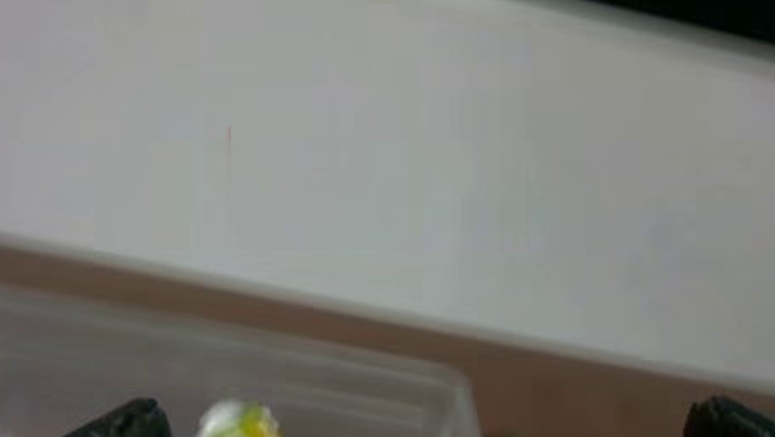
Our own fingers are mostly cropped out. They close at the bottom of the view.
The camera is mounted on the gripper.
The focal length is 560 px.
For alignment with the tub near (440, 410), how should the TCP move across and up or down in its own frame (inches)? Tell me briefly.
Move the gripper 0.3 inches right and 7.5 inches down.
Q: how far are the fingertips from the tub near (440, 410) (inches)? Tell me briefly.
I'd put it at 10.9 inches.
